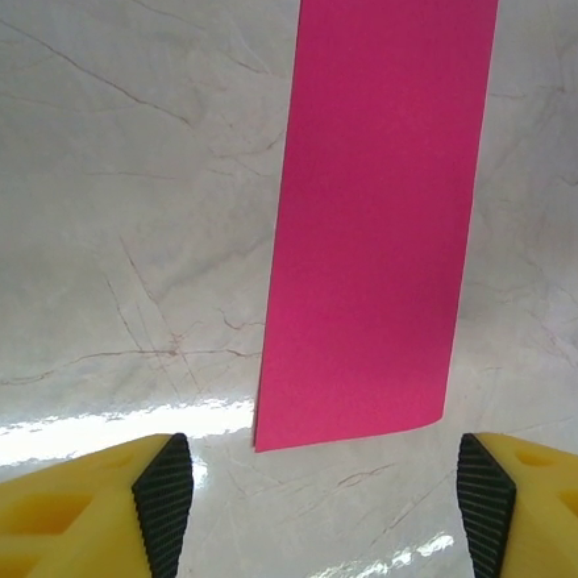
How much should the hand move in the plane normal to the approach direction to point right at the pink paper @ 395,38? Right 1.1 inches; up 2.5 inches
